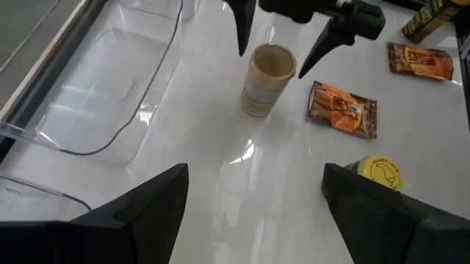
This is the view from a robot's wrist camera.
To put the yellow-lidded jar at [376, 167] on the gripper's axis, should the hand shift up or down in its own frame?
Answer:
To aim directly at the yellow-lidded jar at [376, 167], the end effector must shift, in its own frame, down.
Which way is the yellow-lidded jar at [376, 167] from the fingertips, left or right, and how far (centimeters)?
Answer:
The left-right offset of the yellow-lidded jar at [376, 167] with respect to the end effector is 14.8 centimeters to the right.
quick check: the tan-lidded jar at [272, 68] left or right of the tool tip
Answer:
From the hand's current position, the tan-lidded jar at [272, 68] is to the right.
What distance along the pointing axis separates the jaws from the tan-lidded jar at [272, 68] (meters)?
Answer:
Only counting the approach direction, the tan-lidded jar at [272, 68] is forward of the fingertip plane by 0.240 meters.
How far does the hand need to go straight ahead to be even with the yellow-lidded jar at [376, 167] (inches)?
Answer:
Along where the gripper points, the separation between its tips and the yellow-lidded jar at [376, 167] is 5.6 inches.
